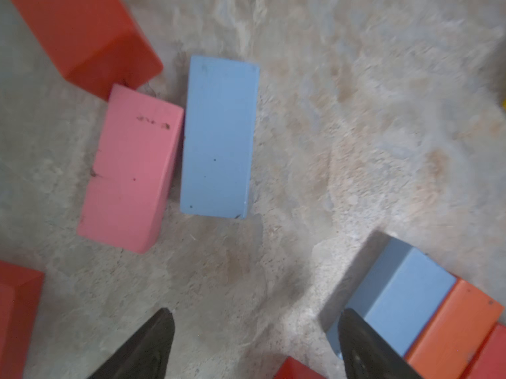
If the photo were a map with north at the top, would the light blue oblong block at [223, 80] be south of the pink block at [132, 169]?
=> No
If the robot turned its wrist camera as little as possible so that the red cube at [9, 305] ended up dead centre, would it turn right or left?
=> Left
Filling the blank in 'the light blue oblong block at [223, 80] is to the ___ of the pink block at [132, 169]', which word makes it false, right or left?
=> Left
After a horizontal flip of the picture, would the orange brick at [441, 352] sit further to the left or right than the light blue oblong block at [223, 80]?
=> Left
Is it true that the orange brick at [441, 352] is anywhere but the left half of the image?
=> Yes
